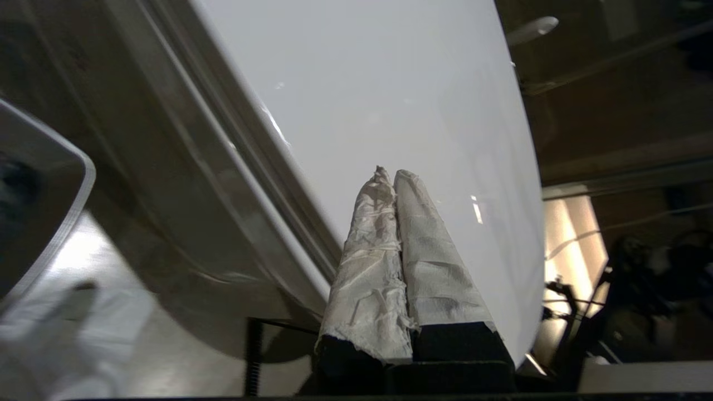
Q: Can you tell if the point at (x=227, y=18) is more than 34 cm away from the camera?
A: no
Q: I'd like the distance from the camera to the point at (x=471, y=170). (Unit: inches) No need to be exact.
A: 15 in
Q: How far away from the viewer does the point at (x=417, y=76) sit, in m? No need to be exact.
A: 0.34 m
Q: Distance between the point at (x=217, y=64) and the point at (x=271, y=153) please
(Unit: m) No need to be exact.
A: 0.06 m
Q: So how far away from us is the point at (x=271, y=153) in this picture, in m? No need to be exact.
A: 0.22 m
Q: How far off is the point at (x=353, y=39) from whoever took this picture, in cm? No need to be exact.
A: 28 cm
